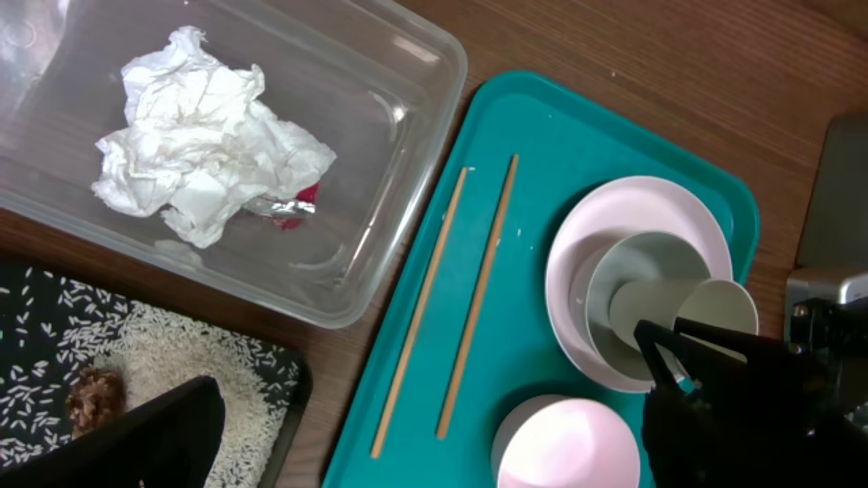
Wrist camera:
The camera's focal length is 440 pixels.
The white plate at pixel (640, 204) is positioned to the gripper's right.
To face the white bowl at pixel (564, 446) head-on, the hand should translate 11 cm right and 24 cm down.
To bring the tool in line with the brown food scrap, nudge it left.
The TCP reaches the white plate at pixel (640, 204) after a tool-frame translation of 18 cm right, 7 cm down and 30 cm forward.
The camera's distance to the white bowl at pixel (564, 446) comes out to 37 cm.
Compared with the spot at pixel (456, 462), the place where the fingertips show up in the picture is higher.
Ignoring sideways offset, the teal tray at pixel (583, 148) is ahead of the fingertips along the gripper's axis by 32 cm.
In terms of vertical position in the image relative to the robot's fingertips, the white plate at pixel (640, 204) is further up.
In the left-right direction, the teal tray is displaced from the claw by 13 cm right.
